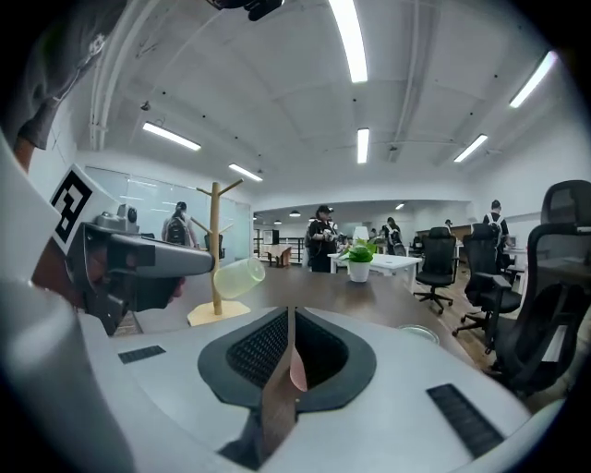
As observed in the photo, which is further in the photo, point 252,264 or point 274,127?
point 274,127

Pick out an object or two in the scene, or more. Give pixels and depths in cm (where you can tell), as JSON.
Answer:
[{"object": "white table", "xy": [389, 260]}, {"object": "tree", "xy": [215, 248], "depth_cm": 30.3}]

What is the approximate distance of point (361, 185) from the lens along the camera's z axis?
4.002m

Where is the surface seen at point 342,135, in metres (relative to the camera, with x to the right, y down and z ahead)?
(1.251, -2.591, 2.987)

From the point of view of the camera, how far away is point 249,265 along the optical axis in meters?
0.272

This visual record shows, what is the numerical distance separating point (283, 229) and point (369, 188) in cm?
362.4

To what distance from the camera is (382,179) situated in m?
3.737

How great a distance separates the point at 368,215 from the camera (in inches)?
202.32

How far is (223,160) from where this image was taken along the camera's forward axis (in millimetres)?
3821

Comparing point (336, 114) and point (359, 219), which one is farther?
point (359, 219)

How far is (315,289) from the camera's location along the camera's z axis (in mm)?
549

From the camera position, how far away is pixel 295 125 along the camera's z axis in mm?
2775

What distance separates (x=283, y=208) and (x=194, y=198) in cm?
295.5

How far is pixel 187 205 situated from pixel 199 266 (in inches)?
164.93

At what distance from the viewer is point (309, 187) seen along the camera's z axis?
463.6cm

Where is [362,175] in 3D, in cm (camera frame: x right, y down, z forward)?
(220.3, -196.7, 395.1)

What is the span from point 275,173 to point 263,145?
1531mm

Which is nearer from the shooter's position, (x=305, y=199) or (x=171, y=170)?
(x=171, y=170)
